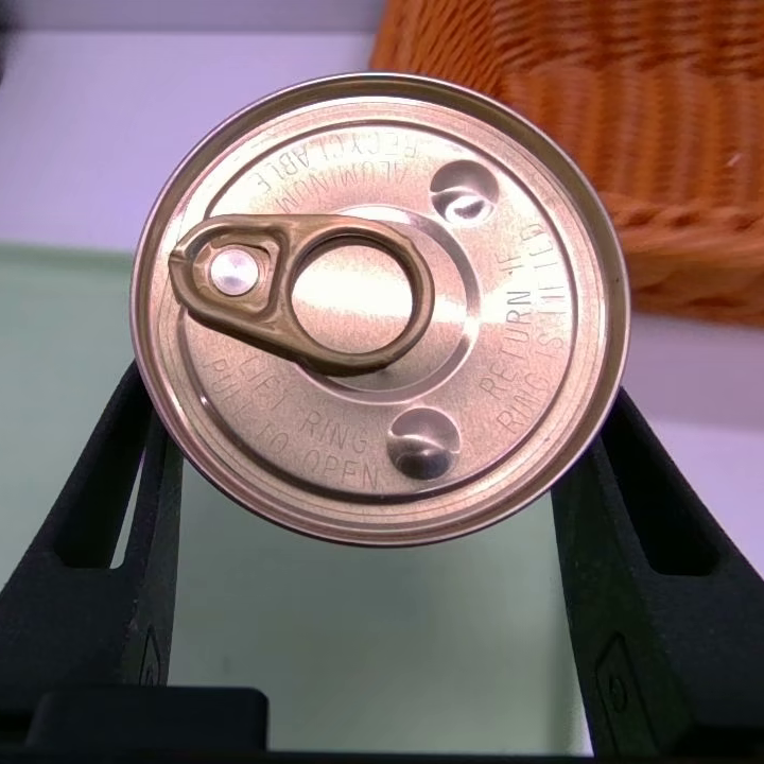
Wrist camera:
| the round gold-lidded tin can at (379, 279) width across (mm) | 72 |
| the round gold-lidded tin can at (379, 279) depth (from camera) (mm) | 98 |
